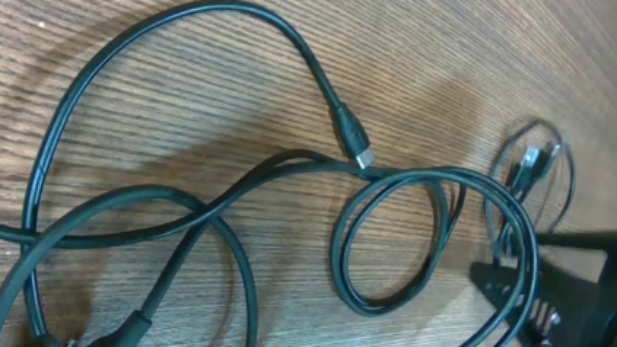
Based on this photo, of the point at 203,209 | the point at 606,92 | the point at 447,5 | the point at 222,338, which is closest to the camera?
the point at 203,209

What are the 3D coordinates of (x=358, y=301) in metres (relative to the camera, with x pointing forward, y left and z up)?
(0.228, -0.024, -0.062)

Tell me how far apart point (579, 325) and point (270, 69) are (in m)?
0.205

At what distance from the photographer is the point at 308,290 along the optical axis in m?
0.209

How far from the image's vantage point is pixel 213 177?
6.47 inches

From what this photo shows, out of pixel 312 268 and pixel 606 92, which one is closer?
pixel 312 268

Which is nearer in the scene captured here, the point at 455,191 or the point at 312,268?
the point at 312,268

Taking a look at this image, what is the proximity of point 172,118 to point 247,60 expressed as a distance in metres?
0.034

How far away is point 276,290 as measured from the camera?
196 millimetres

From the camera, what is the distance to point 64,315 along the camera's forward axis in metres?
0.139

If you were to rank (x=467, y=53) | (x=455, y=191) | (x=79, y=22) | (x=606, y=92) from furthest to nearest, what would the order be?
(x=606, y=92)
(x=455, y=191)
(x=467, y=53)
(x=79, y=22)

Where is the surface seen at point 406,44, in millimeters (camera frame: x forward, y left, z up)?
(217, -44, 58)

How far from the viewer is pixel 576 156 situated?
15.23 inches

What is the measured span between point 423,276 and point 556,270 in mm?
75

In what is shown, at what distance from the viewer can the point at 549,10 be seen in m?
0.300

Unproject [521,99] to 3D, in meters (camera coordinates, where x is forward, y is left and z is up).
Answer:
(0.302, -0.134, 0.046)

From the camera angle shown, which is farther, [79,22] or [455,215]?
[455,215]

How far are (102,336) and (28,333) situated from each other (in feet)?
0.074

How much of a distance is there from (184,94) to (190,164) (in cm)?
2.3

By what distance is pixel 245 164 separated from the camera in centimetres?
17.2

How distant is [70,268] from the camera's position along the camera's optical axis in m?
0.138

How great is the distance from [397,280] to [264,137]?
124 mm

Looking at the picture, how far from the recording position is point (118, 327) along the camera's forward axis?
0.498 feet
